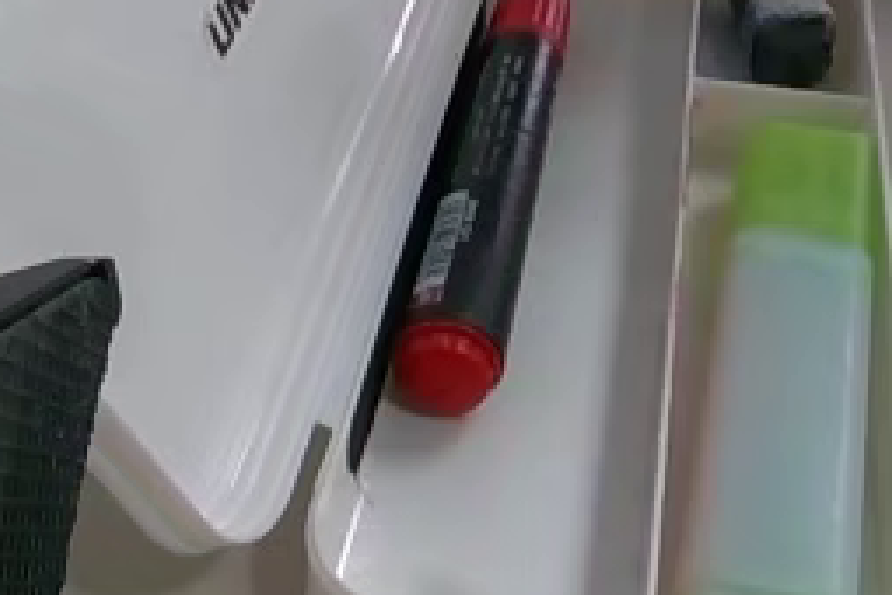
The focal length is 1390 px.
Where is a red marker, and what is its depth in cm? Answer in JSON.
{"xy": [452, 344], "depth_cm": 21.4}
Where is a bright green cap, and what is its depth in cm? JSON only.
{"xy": [802, 176], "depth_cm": 24.4}
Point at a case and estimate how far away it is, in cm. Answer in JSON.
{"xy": [162, 43], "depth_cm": 19.7}
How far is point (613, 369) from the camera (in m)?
0.231
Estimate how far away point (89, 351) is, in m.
0.100
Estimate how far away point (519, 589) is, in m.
0.198
